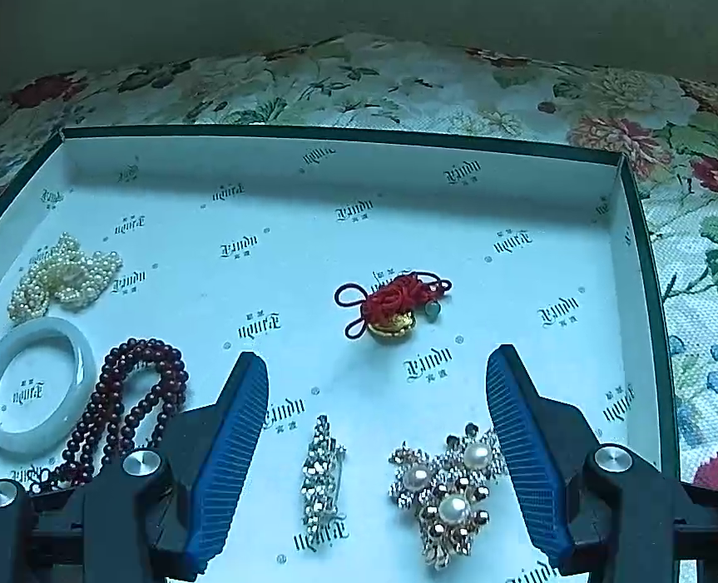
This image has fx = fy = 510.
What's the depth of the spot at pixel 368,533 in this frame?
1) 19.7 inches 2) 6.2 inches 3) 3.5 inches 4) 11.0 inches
2)
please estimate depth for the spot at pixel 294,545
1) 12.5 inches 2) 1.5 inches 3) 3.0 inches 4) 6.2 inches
4)
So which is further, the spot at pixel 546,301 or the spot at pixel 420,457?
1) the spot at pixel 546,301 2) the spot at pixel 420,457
1)
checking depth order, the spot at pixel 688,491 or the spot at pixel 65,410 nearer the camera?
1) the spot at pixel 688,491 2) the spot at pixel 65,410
1)
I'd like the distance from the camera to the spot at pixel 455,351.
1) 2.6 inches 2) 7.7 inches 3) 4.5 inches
2)
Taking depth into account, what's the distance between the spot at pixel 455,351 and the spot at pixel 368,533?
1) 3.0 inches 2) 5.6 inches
1)
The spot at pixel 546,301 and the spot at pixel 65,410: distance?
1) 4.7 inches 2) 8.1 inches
2)
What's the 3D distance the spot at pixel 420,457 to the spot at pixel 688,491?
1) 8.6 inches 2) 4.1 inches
2)
